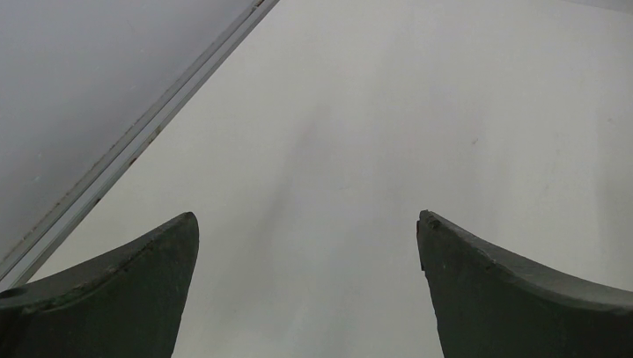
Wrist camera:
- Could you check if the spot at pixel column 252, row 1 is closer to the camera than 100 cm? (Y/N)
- Y.
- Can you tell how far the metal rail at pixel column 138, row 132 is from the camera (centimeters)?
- 34.5 cm.
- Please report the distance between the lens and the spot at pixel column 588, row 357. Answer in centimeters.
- 6.1 cm.
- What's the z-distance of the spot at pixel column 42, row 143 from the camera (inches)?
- 11.3 in.
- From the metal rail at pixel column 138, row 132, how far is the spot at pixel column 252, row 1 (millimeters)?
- 237 mm.
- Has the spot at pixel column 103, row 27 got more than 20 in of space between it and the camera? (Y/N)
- N.
